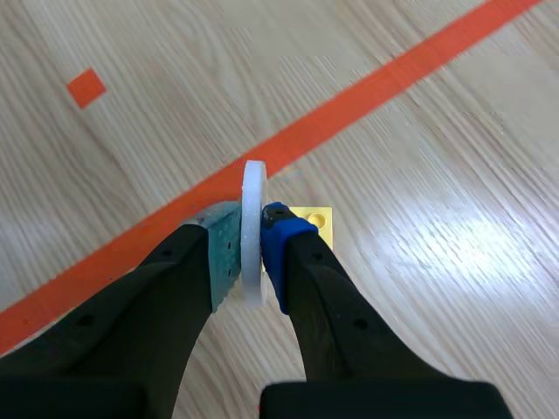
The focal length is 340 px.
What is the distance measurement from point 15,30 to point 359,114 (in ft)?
0.76

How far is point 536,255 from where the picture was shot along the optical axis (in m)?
0.18

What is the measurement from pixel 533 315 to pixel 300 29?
0.21 m

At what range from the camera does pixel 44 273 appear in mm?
189

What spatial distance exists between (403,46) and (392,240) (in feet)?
0.40

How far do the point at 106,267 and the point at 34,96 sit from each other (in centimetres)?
12.1

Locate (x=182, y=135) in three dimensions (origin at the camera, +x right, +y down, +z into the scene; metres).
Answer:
(-0.061, -0.043, 0.203)

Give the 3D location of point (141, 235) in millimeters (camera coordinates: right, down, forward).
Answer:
(-81, 15, 191)

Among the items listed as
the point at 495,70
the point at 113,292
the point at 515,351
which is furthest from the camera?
the point at 495,70

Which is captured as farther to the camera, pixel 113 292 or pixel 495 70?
pixel 495 70

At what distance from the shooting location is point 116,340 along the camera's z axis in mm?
60

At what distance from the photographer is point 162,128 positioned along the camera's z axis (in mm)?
204

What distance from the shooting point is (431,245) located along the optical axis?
0.612ft

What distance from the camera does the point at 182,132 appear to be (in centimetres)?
20.3

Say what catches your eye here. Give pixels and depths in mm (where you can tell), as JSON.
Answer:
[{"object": "white leaf card", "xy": [252, 230], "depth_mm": 116}, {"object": "small yellow block", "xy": [316, 219]}]

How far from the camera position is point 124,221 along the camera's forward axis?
0.635 feet

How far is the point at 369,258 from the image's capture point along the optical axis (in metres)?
0.19

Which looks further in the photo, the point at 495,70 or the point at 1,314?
the point at 495,70
